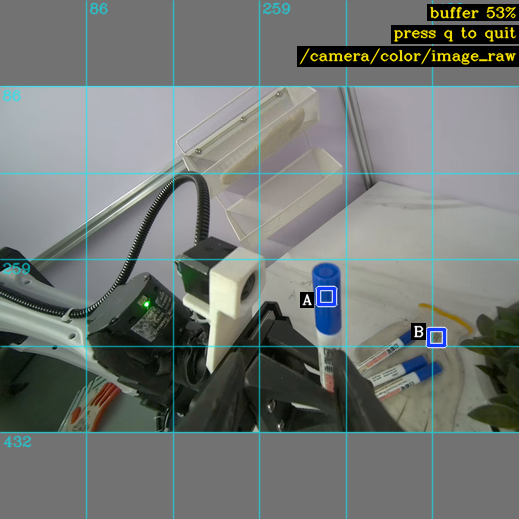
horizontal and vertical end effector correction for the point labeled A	0.8 in right, then 1.1 in up
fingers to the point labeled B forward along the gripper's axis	6.5 in
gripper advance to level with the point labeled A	0.4 in
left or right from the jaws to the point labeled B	Right
